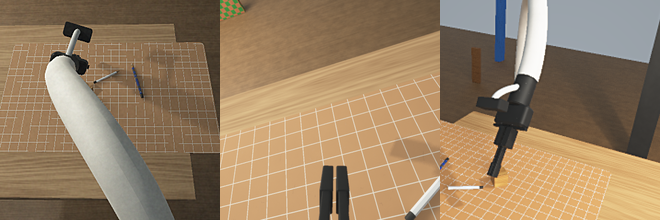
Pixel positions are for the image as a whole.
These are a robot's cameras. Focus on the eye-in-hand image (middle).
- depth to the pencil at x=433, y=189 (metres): 0.180
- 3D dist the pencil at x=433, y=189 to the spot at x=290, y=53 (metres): 1.443
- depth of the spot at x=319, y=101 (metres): 0.289
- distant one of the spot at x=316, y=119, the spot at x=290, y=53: spot at x=290, y=53
